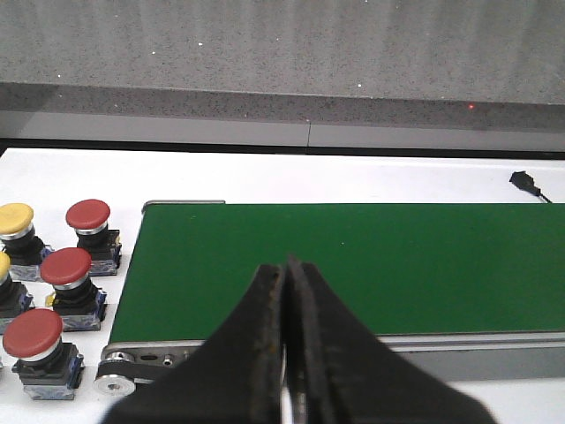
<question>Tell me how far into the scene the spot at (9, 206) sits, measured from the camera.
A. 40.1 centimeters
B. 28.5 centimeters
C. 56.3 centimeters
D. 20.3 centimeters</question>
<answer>A.</answer>
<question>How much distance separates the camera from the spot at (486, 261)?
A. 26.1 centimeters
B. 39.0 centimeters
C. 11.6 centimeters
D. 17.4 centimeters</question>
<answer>B.</answer>
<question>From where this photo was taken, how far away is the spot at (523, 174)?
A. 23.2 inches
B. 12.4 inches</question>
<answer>A.</answer>
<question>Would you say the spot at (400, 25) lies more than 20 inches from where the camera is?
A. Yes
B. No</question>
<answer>A.</answer>
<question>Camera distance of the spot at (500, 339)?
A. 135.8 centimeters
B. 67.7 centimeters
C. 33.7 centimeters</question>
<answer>C.</answer>
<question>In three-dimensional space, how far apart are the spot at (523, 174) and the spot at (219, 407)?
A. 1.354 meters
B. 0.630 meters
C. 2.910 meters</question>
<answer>B.</answer>
